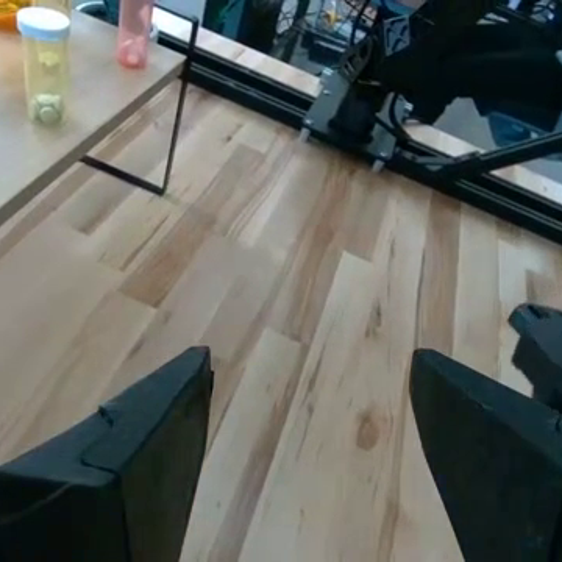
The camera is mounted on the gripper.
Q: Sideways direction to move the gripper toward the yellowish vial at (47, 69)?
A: left
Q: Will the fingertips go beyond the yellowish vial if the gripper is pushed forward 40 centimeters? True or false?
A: true
